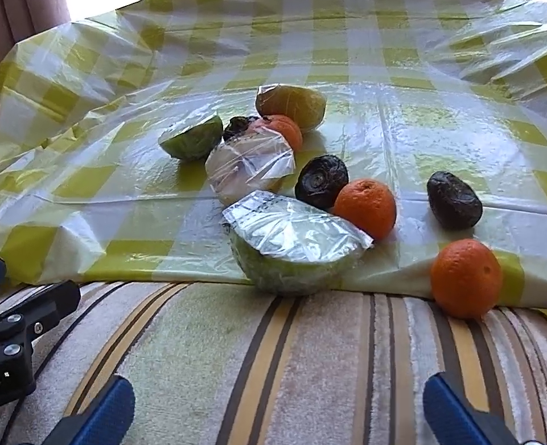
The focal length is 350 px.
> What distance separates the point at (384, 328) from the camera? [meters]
Around 0.147m
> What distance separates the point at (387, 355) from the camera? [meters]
Around 0.129m
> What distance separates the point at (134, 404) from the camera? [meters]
Around 0.100m
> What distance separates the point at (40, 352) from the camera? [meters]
Around 0.138m
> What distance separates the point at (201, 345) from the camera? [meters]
Around 0.137m
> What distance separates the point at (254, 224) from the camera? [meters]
Around 0.170m
